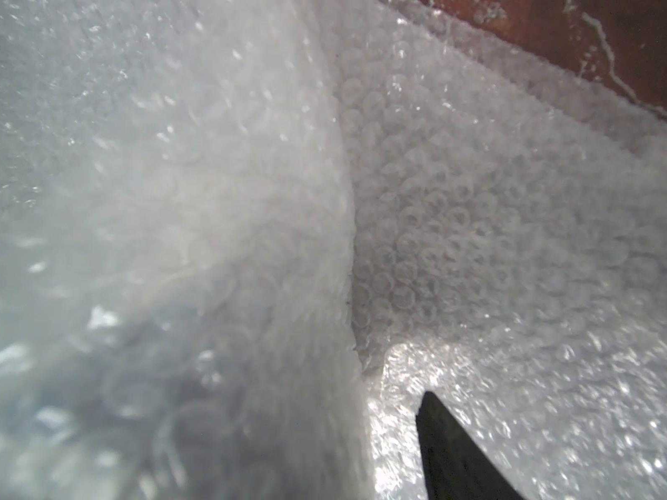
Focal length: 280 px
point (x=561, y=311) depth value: 12.0 centimetres.
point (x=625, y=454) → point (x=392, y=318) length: 11.1 centimetres.
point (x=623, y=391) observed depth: 11.9 centimetres.
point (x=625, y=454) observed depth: 12.1 centimetres.
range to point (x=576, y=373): 12.1 centimetres.
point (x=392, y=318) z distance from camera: 13.3 centimetres.
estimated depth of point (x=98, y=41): 13.4 centimetres.
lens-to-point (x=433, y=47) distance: 11.6 centimetres.
